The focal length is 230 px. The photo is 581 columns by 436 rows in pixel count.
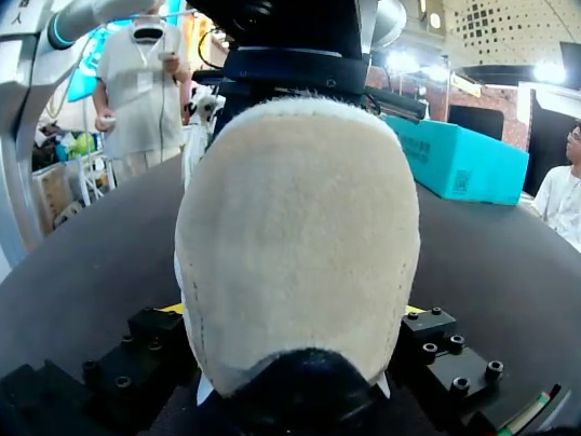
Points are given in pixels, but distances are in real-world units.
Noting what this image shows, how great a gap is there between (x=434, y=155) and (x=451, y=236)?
22.2cm

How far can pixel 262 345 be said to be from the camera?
49 mm

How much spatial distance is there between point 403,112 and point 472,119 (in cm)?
635.8

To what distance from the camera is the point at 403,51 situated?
177.73 inches

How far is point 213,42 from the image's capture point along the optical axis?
448.6cm

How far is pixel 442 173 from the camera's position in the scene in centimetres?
35.6

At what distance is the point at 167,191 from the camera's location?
0.343 metres

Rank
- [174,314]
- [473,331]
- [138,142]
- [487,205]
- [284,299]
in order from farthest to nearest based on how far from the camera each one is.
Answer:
[138,142] > [487,205] > [473,331] > [174,314] > [284,299]

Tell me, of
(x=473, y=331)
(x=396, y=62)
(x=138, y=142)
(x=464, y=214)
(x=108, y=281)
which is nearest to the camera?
(x=473, y=331)

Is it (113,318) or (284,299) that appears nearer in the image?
(284,299)

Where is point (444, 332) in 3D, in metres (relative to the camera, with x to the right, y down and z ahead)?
(0.058, 0.044, 0.064)

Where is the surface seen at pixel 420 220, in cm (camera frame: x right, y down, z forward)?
(17.8, 0.4, 27.5)

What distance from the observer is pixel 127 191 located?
34.4 cm

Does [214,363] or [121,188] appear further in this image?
[121,188]

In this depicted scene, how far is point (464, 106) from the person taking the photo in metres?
4.026

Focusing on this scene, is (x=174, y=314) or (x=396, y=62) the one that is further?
(x=396, y=62)

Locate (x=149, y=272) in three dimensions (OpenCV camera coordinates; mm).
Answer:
(-121, 47, 164)

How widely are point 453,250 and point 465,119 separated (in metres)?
6.308

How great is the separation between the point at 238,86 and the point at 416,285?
19.4 centimetres

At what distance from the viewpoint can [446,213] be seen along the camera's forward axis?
30.0 cm

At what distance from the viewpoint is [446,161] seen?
0.340 meters

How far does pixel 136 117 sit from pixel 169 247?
82.3 centimetres

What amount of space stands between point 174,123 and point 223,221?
100.9 cm
